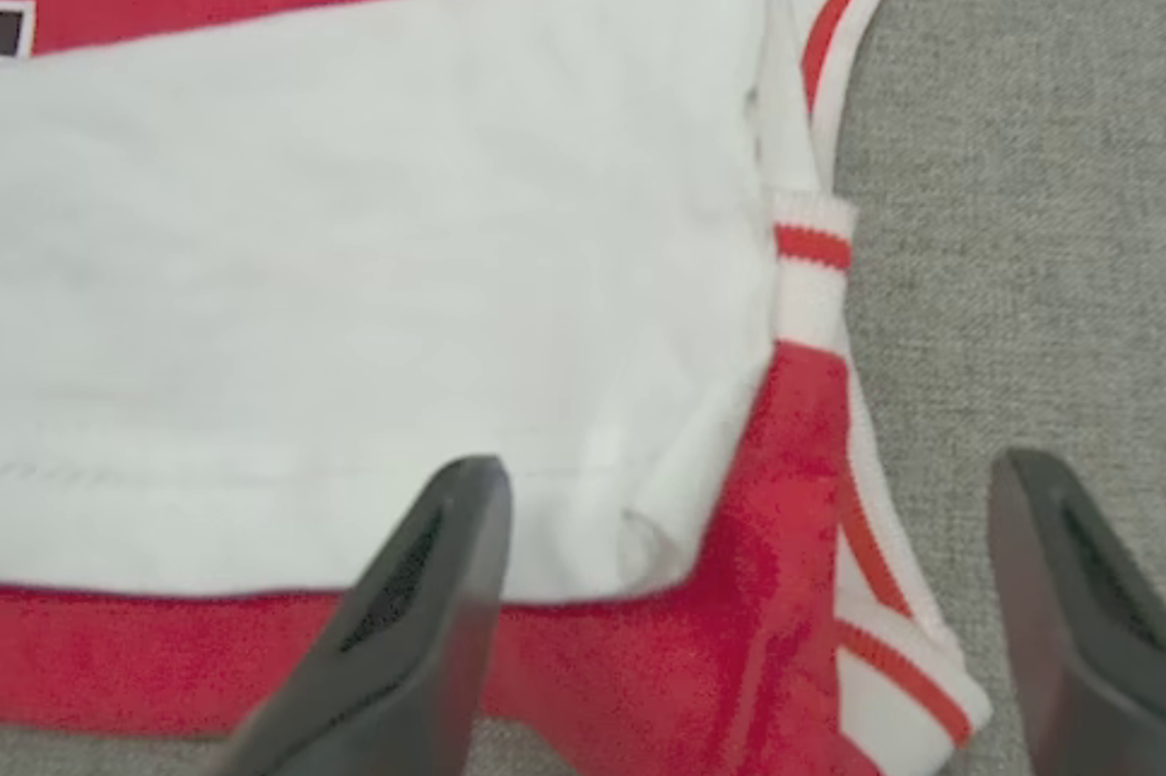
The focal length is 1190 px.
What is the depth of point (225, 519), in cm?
12.4
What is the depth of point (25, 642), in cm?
13.0
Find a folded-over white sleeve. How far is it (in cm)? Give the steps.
Pixel: (71, 319)
Endpoints: (124, 44), (215, 593)
Apparent size = sqrt((215 - 124)^2 + (593 - 44)^2) = 556 px
Actual size: about 6.2 cm
Distance = focal length * actual size / apparent size = 1190 * 6.2 / 556 = 13.3 cm
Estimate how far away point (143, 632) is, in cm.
13.0
